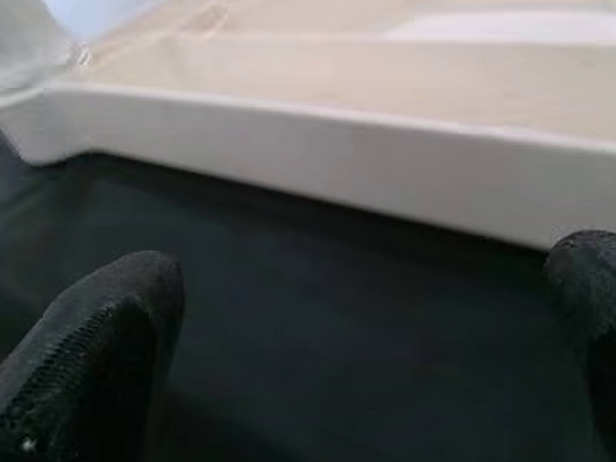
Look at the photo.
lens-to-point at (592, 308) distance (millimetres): 84
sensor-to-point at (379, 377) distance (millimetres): 149
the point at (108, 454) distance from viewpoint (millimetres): 72
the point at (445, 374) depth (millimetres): 143
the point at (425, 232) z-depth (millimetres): 179
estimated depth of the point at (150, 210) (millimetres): 245
